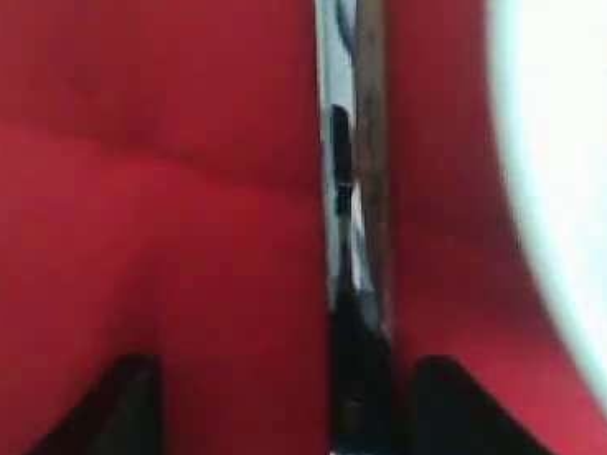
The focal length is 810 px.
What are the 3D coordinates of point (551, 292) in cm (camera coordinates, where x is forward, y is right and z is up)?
(12.3, 3.7, -1.0)

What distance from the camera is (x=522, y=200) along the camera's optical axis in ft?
0.40

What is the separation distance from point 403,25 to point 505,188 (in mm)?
29

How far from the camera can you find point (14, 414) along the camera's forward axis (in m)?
0.12

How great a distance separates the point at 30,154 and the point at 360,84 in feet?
0.16

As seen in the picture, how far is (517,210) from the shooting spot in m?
0.12

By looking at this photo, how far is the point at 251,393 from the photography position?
0.12m

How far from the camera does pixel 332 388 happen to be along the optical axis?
12.3cm

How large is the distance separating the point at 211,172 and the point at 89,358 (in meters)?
0.03

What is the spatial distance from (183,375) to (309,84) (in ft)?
0.15

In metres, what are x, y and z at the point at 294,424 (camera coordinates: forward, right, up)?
(0.123, -0.001, -0.029)

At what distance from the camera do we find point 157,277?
12.1cm

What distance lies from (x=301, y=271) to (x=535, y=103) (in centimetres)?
4.3

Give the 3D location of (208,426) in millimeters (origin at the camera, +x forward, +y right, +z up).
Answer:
(123, -14, -30)

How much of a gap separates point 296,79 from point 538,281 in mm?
47

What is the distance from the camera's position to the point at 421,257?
0.12m

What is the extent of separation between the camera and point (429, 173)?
0.12 metres

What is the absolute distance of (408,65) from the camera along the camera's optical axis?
0.12m
